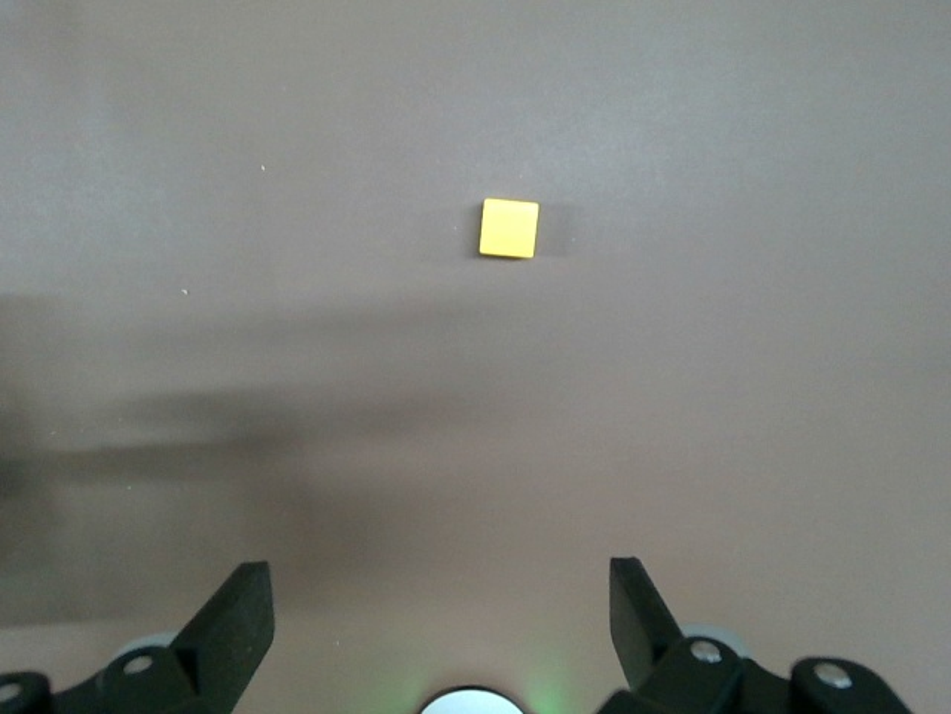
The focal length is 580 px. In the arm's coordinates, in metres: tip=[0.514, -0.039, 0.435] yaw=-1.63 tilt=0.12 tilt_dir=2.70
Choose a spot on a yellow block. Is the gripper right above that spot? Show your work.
Yellow block: pixel (510, 222)
Going straight down, the gripper lands at: (482, 321)
Offset right in the image: about 0.028 m
Offset up in the image: about 0.099 m
Image right, in the arm's axes = (cos(yaw), sin(yaw)) = (cos(-1.63), sin(-1.63)) = (-0.059, -0.998)
Image up, in the arm's axes = (-sin(yaw), cos(yaw)) = (0.998, -0.059)
Move = offset right * image right + offset up * image up = 0.028 * (-0.059, -0.998) + 0.099 * (0.998, -0.059) = (0.097, -0.034) m
Goal = tip + move = (0.514, -0.039) + (0.097, -0.034) = (0.611, -0.073) m
Distance to move = sqrt(0.097^2 + (-0.034)^2) = 0.103 m
Lined up (within 0.02 m)? 0.103 >= 0.02, so no
